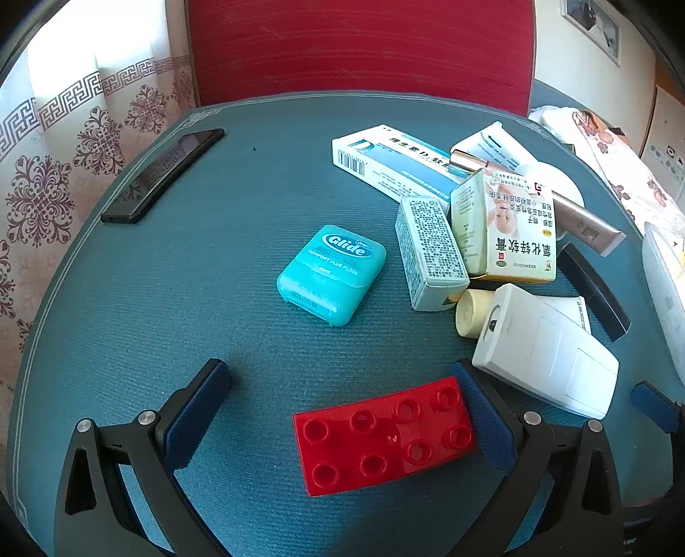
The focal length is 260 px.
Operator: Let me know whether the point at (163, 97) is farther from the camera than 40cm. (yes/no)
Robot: yes
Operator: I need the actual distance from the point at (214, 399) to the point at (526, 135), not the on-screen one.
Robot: The straight-line distance between the point at (214, 399) and the point at (526, 135) is 54.4cm.
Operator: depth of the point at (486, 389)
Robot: The point at (486, 389) lies at roughly 8.0cm from the camera.
